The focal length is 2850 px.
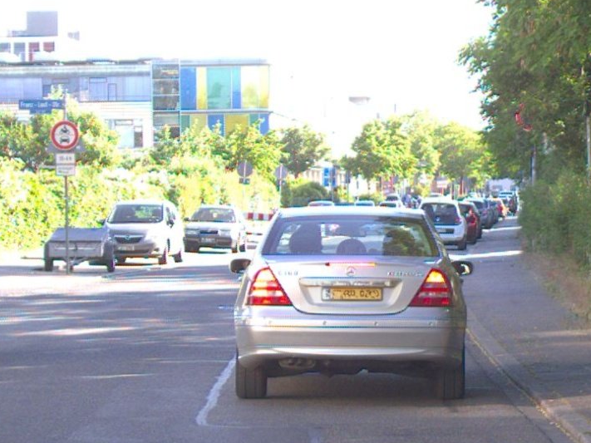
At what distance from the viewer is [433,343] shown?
19732 millimetres

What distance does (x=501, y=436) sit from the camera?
58.4 ft

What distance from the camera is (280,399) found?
2061 centimetres

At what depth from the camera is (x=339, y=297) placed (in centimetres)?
1950

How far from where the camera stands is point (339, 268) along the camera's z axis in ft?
64.9

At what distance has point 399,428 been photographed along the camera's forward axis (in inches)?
722

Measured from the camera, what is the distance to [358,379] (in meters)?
20.7

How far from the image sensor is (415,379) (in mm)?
20714

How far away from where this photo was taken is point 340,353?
1971 cm
